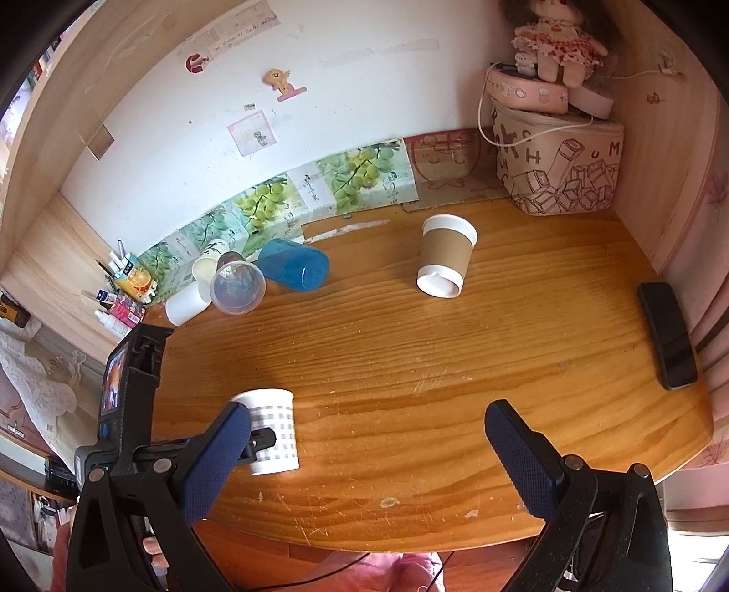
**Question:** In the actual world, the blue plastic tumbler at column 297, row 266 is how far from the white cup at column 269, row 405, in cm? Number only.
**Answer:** 19.7

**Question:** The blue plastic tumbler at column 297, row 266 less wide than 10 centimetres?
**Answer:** Yes.

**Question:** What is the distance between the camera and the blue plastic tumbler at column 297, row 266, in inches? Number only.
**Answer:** 14.8

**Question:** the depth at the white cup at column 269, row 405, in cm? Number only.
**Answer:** 26.2

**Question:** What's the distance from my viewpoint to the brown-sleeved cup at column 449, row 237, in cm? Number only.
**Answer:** 30.8

